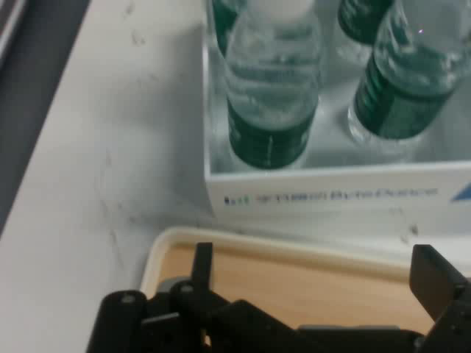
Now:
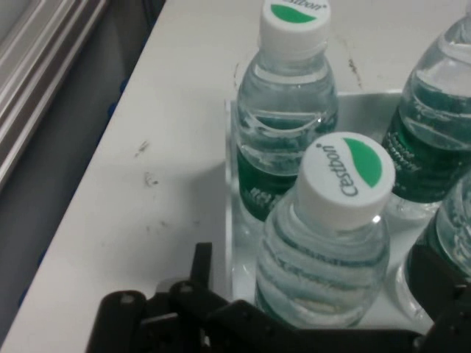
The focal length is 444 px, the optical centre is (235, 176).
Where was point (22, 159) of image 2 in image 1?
[18, 34]
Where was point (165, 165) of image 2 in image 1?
[151, 26]
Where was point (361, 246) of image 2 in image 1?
[297, 41]
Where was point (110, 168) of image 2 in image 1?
[101, 28]
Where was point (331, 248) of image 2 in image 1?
[274, 43]
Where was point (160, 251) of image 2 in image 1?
[150, 98]
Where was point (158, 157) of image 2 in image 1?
[144, 18]
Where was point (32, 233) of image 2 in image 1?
[34, 106]
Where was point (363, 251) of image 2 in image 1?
[299, 46]
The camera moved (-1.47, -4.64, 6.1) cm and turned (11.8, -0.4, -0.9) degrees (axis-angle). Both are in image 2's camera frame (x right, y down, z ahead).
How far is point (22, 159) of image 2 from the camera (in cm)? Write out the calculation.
Match in image 1: (18, 34)
Lens distortion: small
With the camera's turn undone = (18, 34) rotated by (-11.8, 0.4, 0.9) degrees = (33, 127)
Disparity in y = 127 - 159 = -32 px
Pixels from centre = 127 - 176 = -49 px
Depth = (focal length × move down - pixels from centre × move ahead) / disparity = (444 × (-4.64) - (-49) × 6.1) / (-32) = (-2060.16 - (-298.9)) / (-32) = -1761.26 / (-32) = 55.0 cm
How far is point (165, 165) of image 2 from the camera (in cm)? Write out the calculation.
Match in image 1: (151, 26)
Lens distortion: small
With the camera's turn undone = (151, 26) rotated by (-11.8, 0.4, 0.9) degrees = (160, 121)
Disparity in y = 121 - 165 = -44 px
Pixels from centre = 121 - 176 = -55 px
Depth = (focal length × move down - pixels from centre × move ahead) / disparity = (444 × (-4.64) - (-55) × 6.1) / (-44) = (-2060.16 - (-335.5)) / (-44) = -1724.66 / (-44) = 39.2 cm
